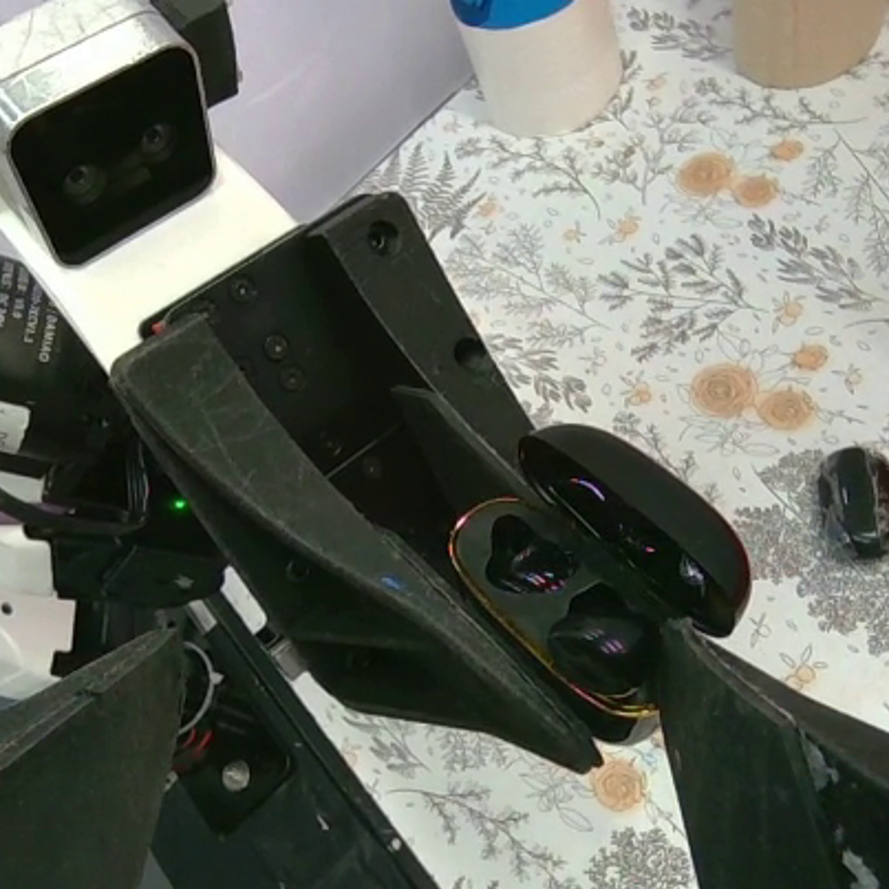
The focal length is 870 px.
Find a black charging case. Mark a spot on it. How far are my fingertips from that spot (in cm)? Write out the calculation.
Where the fingertips would meet: pixel (418, 650), depth ≈ 14.9 cm
Black charging case: pixel (618, 534), depth ≈ 16.2 cm
Ahead = object depth − fingertip depth = 16.2 − 14.9 = 1.3 cm
Right of the fingertips ≈ 3.7 cm
Down from the fingertips ≈ -2.0 cm
Straight-line distance = √(ahead² + right² + down²) = √(1.3² + 3.7² + (-2.0)²) = 4.4 cm
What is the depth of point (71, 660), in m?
0.461
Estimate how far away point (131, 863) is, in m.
0.124
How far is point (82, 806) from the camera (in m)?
0.106
